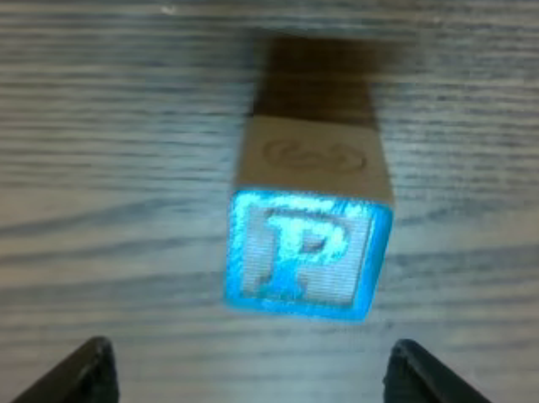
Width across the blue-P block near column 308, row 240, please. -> ~1.1 inches
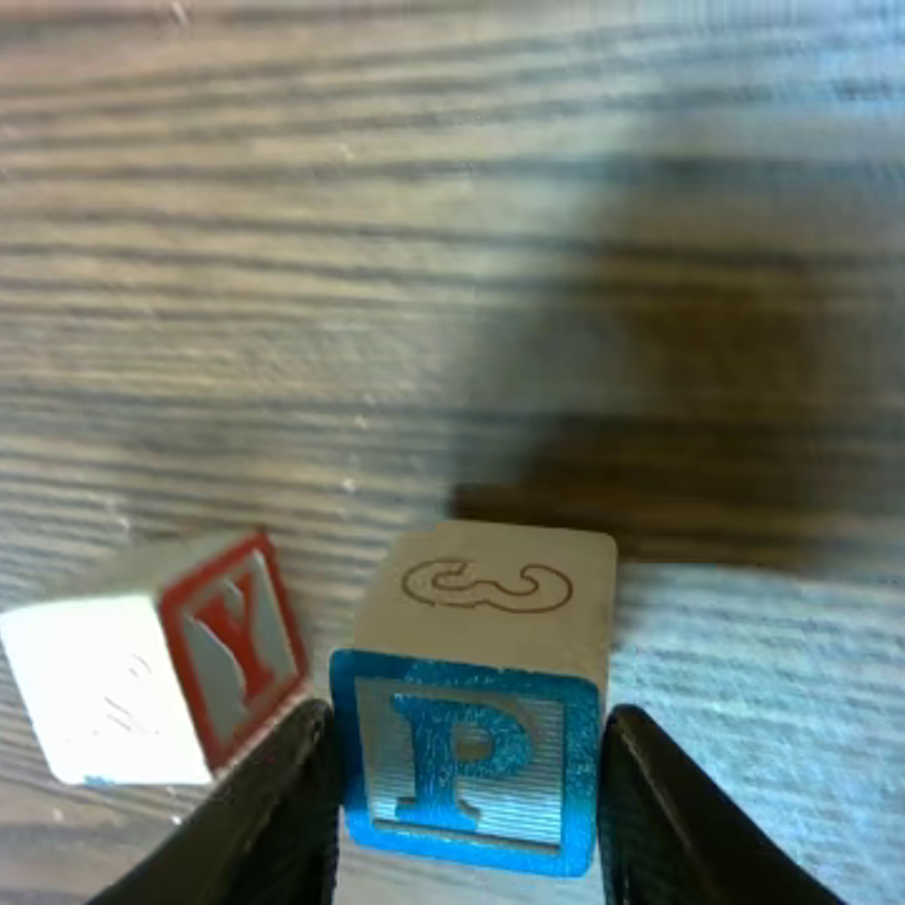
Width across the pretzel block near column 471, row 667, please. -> ~1.2 inches
